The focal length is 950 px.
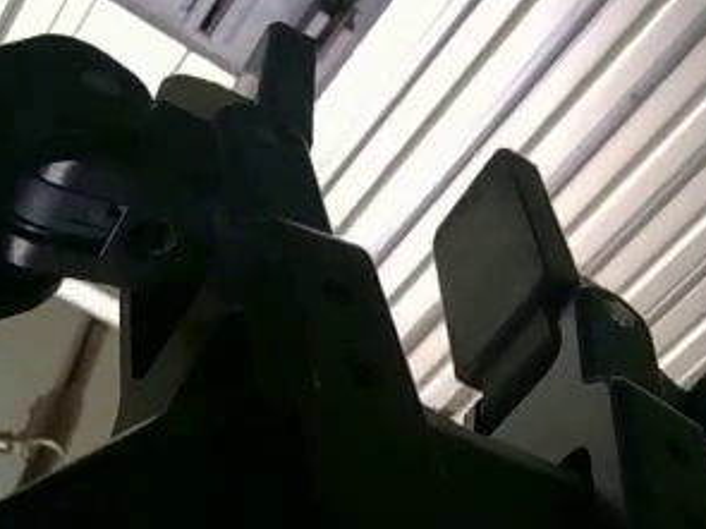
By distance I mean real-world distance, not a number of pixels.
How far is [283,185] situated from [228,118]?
1.3 centimetres

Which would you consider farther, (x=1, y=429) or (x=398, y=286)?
(x=1, y=429)

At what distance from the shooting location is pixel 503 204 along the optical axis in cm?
14.2

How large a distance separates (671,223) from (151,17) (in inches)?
8.89

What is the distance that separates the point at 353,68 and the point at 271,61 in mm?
230

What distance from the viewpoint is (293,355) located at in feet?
0.264

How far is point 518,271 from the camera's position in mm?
129

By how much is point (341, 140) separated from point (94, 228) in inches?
10.98

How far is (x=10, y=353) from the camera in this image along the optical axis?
0.620 m

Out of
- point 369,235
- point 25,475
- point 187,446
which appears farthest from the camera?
point 25,475

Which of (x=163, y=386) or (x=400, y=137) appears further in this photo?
(x=400, y=137)

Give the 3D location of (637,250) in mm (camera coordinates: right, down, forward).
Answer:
(121, -7, 402)

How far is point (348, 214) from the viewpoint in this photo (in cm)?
39.4

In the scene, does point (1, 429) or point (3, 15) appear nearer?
point (3, 15)

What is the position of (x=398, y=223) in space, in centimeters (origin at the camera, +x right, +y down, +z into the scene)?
(1.9, -1.7, 39.6)

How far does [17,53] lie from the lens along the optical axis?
0.103 m

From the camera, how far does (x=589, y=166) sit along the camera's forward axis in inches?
14.95

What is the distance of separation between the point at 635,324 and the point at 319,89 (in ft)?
0.822

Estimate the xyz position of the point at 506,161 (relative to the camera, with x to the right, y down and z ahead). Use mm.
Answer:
(24, -16, 146)

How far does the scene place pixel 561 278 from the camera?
0.409 ft

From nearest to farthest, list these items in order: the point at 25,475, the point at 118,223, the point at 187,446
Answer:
the point at 187,446 < the point at 118,223 < the point at 25,475

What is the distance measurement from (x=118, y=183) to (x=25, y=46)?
22mm

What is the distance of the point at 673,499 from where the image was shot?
0.085m
